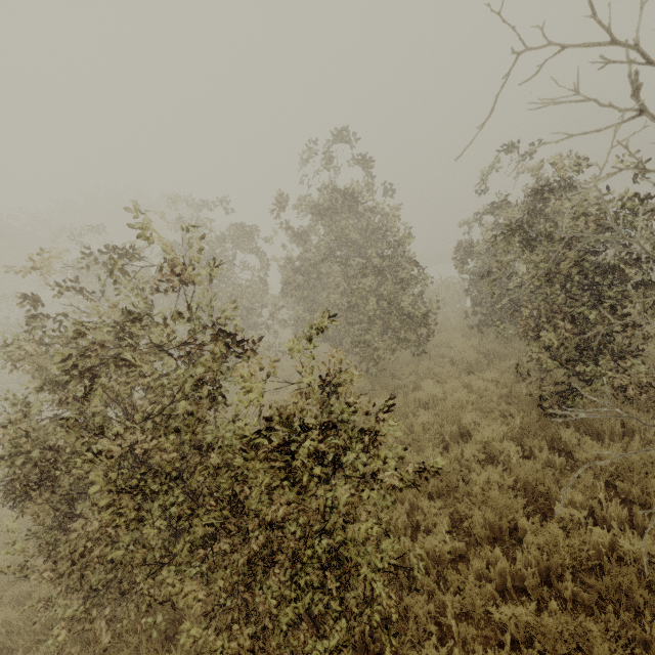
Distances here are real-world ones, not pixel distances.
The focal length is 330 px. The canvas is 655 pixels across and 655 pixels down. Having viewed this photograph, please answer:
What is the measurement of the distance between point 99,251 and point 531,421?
24.5 ft

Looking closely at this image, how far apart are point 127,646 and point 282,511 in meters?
3.96

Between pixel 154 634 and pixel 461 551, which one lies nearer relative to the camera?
pixel 154 634

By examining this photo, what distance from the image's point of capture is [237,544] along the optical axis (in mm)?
3352

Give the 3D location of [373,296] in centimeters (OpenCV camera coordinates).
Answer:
(120, -82, 862)

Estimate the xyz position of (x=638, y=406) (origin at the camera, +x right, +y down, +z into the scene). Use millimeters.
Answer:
(5709, 1458, 6020)

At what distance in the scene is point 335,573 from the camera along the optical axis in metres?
3.12

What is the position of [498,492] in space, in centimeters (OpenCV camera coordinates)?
(242, 233, 462)

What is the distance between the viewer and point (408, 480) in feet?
8.71

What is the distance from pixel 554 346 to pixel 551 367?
0.38 metres

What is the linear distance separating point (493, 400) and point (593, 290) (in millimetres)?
3282

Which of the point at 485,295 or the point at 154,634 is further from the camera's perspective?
the point at 485,295

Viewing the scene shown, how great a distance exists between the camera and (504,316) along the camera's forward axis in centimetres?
1034

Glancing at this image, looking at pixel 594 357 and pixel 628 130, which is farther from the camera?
pixel 628 130

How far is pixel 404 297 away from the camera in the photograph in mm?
8367

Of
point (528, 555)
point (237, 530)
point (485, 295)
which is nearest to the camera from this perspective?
point (237, 530)

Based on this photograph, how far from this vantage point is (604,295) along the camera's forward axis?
5273 millimetres

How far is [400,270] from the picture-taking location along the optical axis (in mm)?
8562

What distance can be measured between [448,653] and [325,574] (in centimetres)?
160

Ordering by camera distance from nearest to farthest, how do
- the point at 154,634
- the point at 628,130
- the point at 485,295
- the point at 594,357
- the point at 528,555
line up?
1. the point at 154,634
2. the point at 528,555
3. the point at 594,357
4. the point at 485,295
5. the point at 628,130

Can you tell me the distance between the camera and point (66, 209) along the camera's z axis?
31.0 meters

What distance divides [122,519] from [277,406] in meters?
1.36
